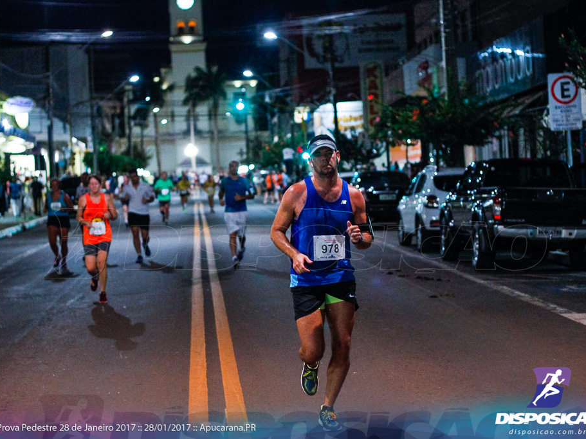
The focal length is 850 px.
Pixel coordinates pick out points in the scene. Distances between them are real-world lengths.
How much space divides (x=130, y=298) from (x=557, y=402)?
24.6 feet

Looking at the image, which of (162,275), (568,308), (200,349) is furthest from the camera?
(162,275)

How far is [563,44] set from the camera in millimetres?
17003

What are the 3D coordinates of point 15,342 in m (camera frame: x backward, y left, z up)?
(-9.16, 2.99, -1.32)

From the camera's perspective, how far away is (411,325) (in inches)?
378

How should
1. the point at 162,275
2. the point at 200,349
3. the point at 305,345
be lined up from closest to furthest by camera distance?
the point at 305,345
the point at 200,349
the point at 162,275

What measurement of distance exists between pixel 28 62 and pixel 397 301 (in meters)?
62.7

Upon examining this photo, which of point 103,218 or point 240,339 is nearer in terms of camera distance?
point 240,339

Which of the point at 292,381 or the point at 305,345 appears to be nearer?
the point at 305,345

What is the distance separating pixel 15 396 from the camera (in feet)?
22.1

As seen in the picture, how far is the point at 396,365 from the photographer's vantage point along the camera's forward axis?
7534 millimetres

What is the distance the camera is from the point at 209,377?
722 centimetres

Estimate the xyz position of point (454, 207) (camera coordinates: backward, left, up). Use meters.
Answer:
(-16.43, -3.11, 0.22)

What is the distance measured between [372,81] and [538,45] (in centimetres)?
2834

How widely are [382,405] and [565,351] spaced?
2.60 m

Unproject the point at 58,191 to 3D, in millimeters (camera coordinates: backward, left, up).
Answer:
(-15603, 4301, 519)

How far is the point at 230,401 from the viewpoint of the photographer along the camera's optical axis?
21.0 ft

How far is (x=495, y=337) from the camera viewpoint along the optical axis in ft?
28.9

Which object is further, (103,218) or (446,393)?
(103,218)

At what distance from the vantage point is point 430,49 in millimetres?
37177

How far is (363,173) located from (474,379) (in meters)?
20.8

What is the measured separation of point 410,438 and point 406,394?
109cm

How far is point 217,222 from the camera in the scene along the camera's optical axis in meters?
30.7
